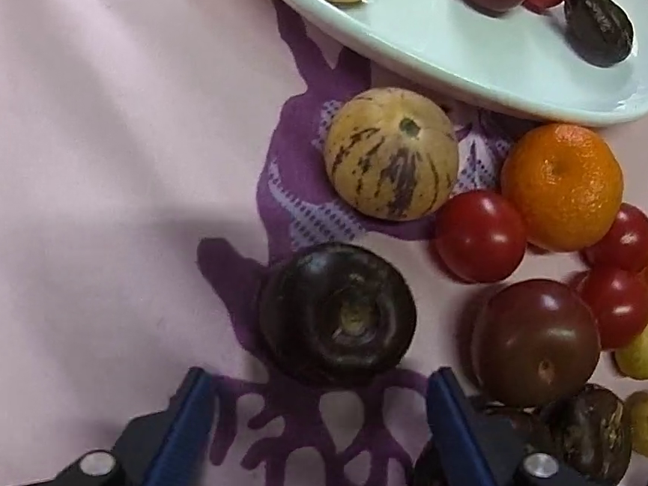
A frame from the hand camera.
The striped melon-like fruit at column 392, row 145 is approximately 3.9 cm in width.
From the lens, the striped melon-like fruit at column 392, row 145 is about 12.3 cm away.
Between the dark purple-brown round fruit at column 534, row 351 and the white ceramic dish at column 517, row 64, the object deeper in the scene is the white ceramic dish.
